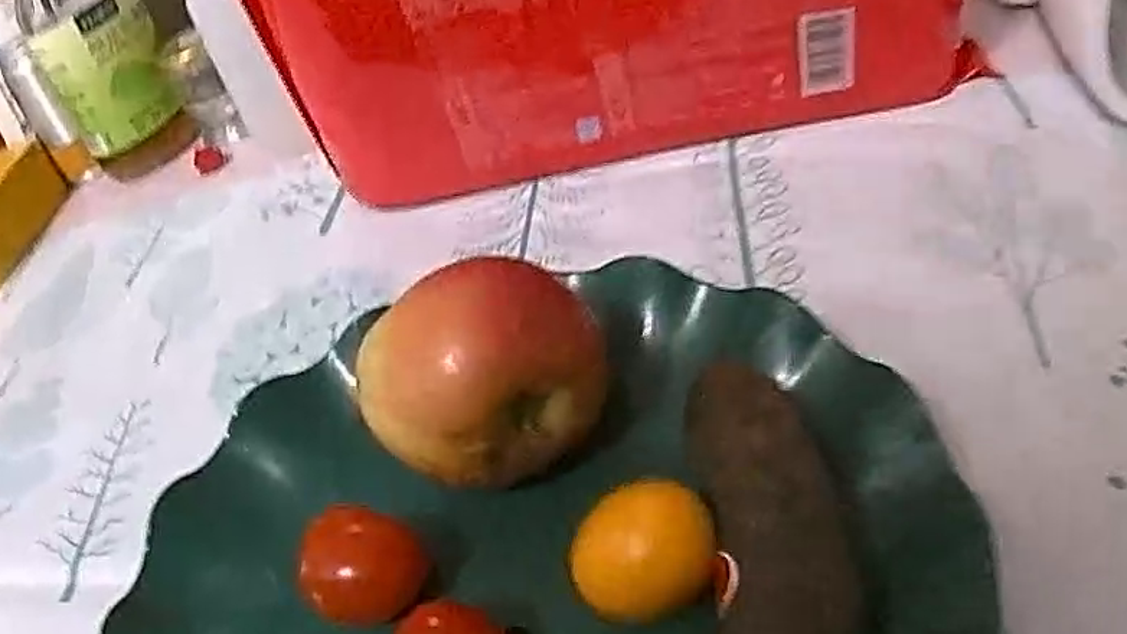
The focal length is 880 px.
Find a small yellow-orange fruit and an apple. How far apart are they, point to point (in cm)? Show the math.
Small yellow-orange fruit: pixel (642, 549), depth ≈ 20.6 cm
Apple: pixel (482, 368), depth ≈ 21.9 cm
Gap in the image plane ≈ 5.9 cm
Depth gap = 21.9 − 20.6 = 1.3 cm
Total distance = √(gap in the image plane² + depth gap²) = √(5.9² + 1.3²) = 6.0 cm
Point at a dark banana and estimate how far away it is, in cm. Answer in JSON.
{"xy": [774, 578], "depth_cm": 19.1}
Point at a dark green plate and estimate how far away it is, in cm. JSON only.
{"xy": [222, 590], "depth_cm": 24.6}
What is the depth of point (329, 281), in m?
0.352
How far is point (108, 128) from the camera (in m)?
0.434
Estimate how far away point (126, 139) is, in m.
0.443
